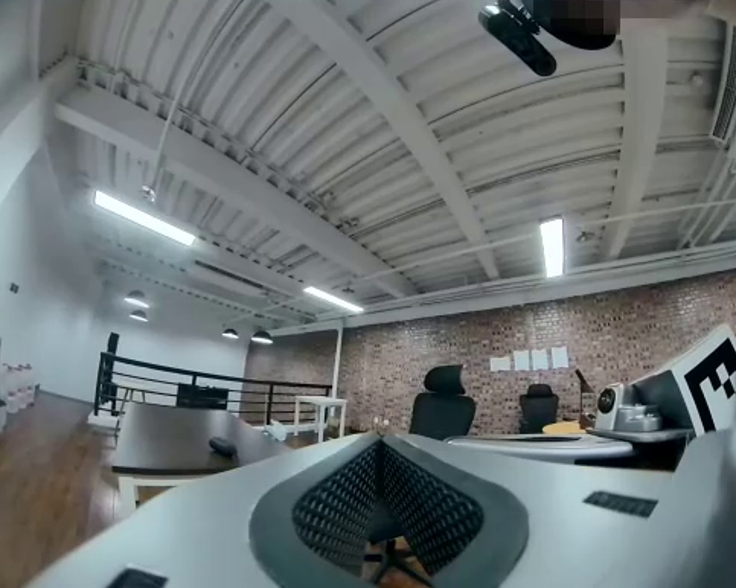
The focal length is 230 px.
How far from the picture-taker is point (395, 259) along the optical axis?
3678mm

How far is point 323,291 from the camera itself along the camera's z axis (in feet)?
11.589

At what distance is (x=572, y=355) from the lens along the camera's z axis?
2.542 meters

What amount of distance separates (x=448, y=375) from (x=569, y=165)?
222.5 cm

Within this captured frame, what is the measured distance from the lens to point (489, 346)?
3373 millimetres

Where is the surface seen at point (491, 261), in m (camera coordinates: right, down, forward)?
(1.632, -0.456, 2.818)

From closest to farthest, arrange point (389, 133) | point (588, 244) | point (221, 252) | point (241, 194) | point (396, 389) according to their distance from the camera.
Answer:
1. point (389, 133)
2. point (241, 194)
3. point (588, 244)
4. point (221, 252)
5. point (396, 389)

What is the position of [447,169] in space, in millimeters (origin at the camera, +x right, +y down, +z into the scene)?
(617, -998, 1667)

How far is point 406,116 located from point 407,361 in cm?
385.6

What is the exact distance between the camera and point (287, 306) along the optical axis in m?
6.058

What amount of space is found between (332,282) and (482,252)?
2.909 metres

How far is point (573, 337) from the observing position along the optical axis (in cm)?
260.5

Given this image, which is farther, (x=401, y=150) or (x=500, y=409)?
(x=500, y=409)

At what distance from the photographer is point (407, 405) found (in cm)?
388.8

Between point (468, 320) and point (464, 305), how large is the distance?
0.295 meters

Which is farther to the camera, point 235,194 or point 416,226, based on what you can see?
point 416,226

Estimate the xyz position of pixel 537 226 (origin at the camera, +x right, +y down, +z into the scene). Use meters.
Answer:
(2.100, -0.888, 2.438)

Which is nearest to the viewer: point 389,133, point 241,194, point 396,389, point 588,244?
point 389,133

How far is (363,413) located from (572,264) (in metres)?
4.755

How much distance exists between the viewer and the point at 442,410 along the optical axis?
47.00 inches

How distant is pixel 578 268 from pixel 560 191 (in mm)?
1386

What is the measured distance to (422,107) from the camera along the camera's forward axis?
4.795ft

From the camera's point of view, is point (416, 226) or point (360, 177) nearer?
point (360, 177)
